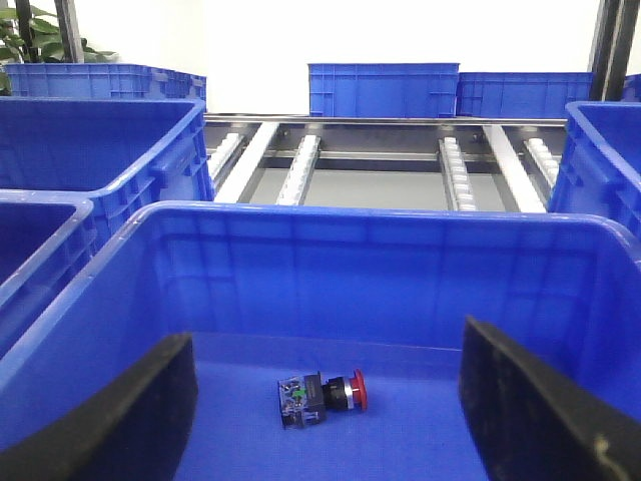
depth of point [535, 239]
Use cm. 42.5 cm, roughly.
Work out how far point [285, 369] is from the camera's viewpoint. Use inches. Roughly 19.3 in.
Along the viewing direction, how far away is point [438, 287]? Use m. About 0.463 m from the camera.
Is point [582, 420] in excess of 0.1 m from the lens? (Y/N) N
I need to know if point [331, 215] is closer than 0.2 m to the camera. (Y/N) N
